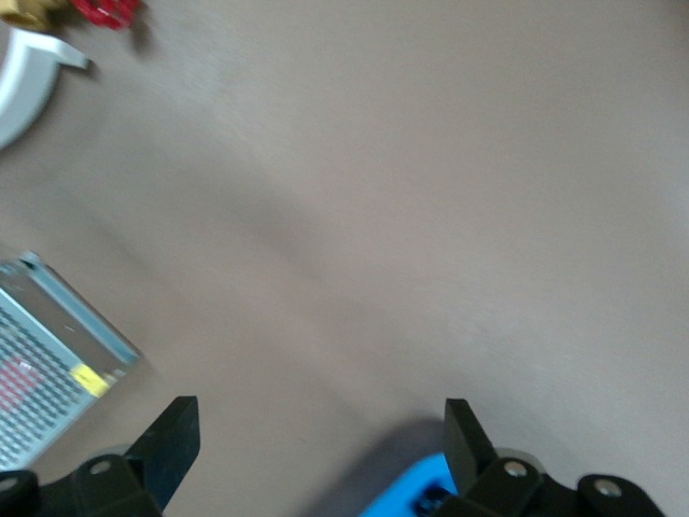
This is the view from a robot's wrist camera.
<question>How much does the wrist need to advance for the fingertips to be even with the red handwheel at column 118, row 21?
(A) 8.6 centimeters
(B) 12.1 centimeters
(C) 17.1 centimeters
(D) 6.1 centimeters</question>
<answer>A</answer>
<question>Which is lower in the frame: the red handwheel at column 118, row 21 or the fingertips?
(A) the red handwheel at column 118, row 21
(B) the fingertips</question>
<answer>B</answer>
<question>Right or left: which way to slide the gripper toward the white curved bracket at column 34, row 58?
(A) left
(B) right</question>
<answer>A</answer>
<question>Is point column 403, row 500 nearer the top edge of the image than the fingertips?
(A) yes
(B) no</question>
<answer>B</answer>
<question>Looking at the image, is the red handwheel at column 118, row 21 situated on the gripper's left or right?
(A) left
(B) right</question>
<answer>A</answer>
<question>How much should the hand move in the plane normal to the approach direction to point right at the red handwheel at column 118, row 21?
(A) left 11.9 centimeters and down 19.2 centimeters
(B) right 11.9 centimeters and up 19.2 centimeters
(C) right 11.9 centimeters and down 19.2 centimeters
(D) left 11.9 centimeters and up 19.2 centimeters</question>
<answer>D</answer>
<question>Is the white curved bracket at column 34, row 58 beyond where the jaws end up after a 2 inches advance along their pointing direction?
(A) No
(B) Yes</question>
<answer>B</answer>
